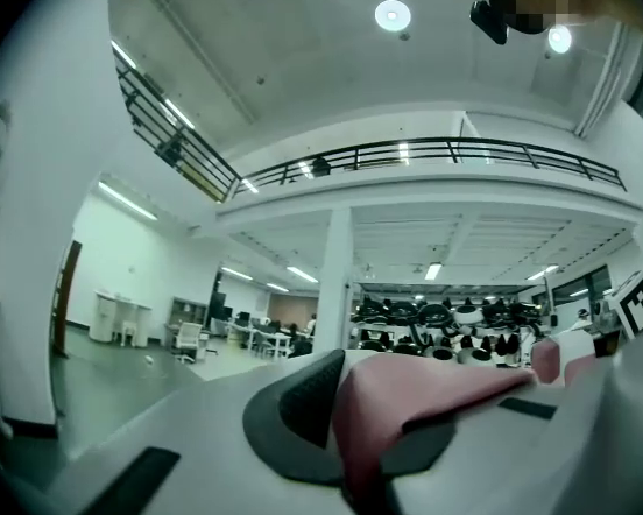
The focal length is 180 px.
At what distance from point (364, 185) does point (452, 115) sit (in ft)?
11.38

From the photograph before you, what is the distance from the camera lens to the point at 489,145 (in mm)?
1633

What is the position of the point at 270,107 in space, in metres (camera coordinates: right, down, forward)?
(-1.359, -3.743, 3.660)

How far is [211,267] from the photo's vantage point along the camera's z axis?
4.02 metres

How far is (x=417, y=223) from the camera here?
2256 mm

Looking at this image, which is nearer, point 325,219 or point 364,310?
point 364,310

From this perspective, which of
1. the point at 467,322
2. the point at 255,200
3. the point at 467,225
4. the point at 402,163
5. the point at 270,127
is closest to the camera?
the point at 467,322

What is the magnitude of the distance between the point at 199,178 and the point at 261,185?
3.776 feet

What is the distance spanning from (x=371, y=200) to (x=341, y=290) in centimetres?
98.7

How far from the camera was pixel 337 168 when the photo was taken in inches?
98.21

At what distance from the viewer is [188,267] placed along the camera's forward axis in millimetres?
3500

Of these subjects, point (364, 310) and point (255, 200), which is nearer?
point (364, 310)

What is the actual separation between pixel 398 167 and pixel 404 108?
206.4 cm

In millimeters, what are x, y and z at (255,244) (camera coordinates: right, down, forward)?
(-1446, -296, 3806)

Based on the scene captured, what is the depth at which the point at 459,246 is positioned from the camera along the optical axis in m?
2.24

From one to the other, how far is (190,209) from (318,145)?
165.08 inches

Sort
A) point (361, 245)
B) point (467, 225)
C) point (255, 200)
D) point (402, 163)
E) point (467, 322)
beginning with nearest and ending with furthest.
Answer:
point (467, 322), point (467, 225), point (402, 163), point (255, 200), point (361, 245)

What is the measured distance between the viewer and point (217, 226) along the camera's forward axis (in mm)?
2869

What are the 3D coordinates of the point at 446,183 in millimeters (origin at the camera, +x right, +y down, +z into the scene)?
(1270, -785, 1481)

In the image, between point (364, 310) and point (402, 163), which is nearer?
point (364, 310)

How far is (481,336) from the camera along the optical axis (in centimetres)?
95.2

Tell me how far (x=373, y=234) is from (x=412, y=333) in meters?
1.88

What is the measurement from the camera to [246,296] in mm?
6327
